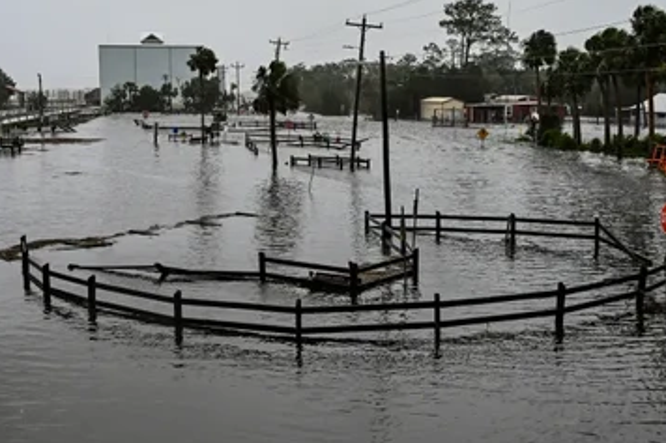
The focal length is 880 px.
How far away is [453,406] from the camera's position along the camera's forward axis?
17.8 metres

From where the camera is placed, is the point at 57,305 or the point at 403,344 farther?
the point at 57,305

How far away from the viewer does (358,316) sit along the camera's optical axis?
2555cm

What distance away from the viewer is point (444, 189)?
214ft

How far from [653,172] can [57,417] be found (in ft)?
219

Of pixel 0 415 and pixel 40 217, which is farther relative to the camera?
pixel 40 217

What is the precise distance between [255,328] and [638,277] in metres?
10.9

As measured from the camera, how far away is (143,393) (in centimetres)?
1910

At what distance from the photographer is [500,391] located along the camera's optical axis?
1872 cm

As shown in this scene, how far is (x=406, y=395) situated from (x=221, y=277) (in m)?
13.5

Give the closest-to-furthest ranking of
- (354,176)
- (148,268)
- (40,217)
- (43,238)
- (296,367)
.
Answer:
(296,367) → (148,268) → (43,238) → (40,217) → (354,176)

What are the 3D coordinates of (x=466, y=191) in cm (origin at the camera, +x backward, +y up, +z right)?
(-6393, 219, 987)

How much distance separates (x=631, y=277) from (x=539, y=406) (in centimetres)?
822

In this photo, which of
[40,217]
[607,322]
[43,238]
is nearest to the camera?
[607,322]

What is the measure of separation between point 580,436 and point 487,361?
4.98 meters

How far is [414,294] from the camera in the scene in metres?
28.6

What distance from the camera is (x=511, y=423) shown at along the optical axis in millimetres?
16794

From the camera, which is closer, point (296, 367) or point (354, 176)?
point (296, 367)

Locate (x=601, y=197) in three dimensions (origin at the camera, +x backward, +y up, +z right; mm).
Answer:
(-58133, 1625, 18092)

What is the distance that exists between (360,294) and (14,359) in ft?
36.0

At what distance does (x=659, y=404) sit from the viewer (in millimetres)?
17752

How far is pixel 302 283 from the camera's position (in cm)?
2944

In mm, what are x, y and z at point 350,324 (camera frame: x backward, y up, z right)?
(-24060, -2816, 510)
